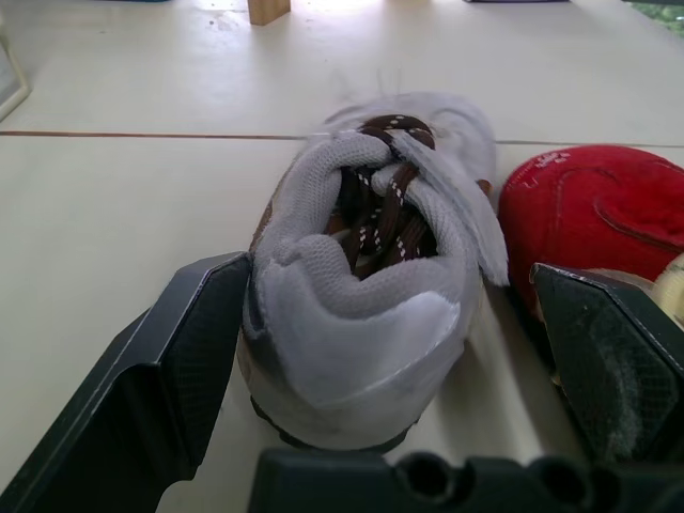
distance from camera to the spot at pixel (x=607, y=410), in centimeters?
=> Approximately 7 centimeters
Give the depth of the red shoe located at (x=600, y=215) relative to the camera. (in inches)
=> Approximately 5 inches
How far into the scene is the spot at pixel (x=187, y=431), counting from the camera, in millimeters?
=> Approximately 66 millimeters
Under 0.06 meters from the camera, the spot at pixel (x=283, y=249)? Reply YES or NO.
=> NO
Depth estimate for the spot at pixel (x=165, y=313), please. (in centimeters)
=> Approximately 7 centimeters
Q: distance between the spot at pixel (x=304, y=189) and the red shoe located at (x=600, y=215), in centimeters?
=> Approximately 10 centimeters
